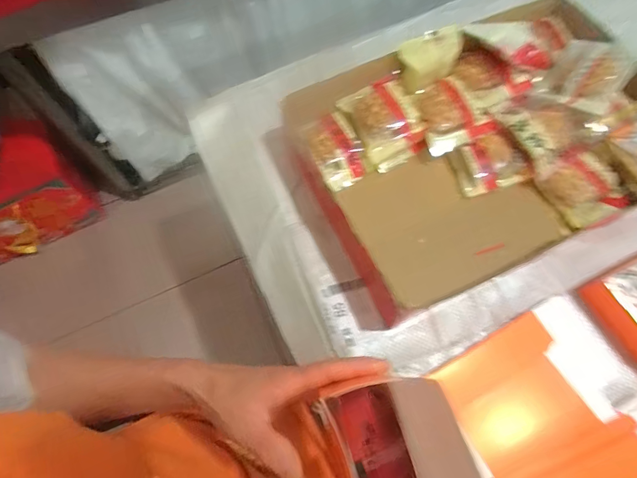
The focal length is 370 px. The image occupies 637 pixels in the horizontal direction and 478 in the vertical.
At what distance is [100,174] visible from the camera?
1220 mm

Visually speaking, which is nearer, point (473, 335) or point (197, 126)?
point (473, 335)

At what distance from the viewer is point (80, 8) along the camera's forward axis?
29.44 inches

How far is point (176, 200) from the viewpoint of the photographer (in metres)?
1.325

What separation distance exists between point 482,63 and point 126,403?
2.022 feet

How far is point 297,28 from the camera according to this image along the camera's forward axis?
3.419 feet

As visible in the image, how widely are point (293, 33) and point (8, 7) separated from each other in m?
0.642

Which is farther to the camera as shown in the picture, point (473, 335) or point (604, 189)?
point (604, 189)

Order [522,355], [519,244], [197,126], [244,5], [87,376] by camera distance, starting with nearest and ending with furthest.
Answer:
[87,376], [522,355], [519,244], [197,126], [244,5]

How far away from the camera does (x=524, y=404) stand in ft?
1.296

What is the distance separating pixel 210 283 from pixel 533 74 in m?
1.012

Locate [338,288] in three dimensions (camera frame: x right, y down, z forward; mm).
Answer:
(25, 63, 462)

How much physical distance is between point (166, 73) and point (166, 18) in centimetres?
15.0

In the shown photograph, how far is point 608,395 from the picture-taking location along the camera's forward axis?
39.4 centimetres

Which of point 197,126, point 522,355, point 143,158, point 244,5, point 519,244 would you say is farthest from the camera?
point 143,158

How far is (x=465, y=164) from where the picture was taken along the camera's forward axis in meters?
0.515

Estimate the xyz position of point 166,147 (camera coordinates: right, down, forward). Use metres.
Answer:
(-0.470, -0.284, 1.132)

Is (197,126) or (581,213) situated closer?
(581,213)

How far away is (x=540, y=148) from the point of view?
1.613 feet

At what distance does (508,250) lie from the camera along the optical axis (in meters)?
0.477

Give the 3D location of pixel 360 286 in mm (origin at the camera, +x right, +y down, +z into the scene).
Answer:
(54, 61, 470)

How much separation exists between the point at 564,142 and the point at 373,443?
47.5 centimetres

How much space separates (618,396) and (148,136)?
1.179m
